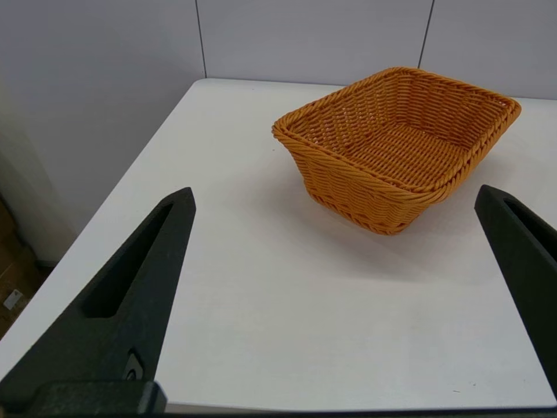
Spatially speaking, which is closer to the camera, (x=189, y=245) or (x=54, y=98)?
(x=189, y=245)

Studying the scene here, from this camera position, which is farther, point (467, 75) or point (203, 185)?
point (467, 75)

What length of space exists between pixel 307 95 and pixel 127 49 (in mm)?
335

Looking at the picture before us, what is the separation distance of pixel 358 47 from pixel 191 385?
0.597 metres

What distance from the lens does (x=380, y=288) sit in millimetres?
346

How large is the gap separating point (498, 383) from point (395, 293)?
108 millimetres

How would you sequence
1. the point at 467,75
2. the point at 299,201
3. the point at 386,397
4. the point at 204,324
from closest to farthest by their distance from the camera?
the point at 386,397, the point at 204,324, the point at 299,201, the point at 467,75

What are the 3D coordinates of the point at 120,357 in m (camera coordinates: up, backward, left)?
(-0.028, -0.073, 0.030)

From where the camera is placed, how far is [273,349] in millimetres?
301

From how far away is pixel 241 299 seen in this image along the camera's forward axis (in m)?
0.340

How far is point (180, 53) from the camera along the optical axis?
69.6cm

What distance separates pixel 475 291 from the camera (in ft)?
1.124

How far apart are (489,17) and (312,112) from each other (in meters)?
0.411

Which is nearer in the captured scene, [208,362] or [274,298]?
[208,362]

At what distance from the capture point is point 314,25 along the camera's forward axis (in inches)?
25.16

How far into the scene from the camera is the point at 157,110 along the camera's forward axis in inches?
30.79

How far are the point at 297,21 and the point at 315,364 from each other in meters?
0.561

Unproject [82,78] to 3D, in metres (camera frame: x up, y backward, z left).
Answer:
(0.250, -0.751, 0.373)

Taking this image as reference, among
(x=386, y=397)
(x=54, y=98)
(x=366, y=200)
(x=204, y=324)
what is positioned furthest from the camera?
(x=54, y=98)

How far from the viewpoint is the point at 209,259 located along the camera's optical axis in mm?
376

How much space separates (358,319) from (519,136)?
1.522 feet

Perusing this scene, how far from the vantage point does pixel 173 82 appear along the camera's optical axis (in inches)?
29.01

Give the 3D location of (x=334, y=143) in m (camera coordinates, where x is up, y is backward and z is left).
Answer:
(0.085, -0.484, -0.073)
